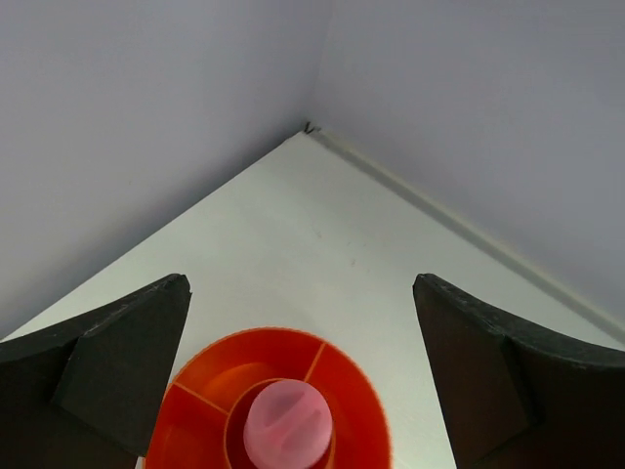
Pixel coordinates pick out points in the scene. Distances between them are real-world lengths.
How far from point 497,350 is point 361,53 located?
0.47 meters

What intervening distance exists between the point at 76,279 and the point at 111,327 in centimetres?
34.3

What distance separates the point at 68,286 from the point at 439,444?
0.38 meters

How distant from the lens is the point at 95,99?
0.926 ft

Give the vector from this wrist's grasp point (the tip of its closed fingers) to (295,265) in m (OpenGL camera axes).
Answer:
(-0.016, -0.011, -0.263)

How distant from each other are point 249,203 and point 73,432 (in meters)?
0.38

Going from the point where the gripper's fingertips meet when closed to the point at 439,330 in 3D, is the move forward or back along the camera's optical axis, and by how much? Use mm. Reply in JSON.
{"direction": "back", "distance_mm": 26}

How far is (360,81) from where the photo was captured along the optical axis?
1.646 ft

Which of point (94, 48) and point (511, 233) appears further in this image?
point (511, 233)

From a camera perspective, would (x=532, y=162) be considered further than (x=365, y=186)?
No

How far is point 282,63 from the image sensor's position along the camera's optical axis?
0.45 metres

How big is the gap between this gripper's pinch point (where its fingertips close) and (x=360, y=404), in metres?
0.16

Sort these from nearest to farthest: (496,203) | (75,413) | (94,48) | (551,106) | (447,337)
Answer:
1. (75,413)
2. (447,337)
3. (94,48)
4. (551,106)
5. (496,203)

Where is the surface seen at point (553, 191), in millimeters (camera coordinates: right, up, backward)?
(274, 57, -436)

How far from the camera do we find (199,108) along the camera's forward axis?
0.38 m

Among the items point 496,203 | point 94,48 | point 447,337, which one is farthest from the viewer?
point 496,203

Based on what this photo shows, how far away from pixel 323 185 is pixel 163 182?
0.640 ft

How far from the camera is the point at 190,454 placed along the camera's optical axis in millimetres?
233

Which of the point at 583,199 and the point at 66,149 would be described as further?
the point at 583,199

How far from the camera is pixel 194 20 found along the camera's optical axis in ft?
1.02

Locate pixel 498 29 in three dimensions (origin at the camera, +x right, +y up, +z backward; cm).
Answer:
(18.3, 21.0, -37.8)

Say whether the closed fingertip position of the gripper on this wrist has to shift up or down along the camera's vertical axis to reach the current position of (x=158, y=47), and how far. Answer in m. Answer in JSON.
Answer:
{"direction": "up", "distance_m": 0.169}

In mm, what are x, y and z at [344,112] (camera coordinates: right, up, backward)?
(41, 182, -545)

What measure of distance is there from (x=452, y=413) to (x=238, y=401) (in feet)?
0.43

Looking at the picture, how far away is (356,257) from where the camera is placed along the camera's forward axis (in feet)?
1.43

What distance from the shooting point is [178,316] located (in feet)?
0.46

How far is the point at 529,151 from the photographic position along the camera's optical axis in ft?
1.40
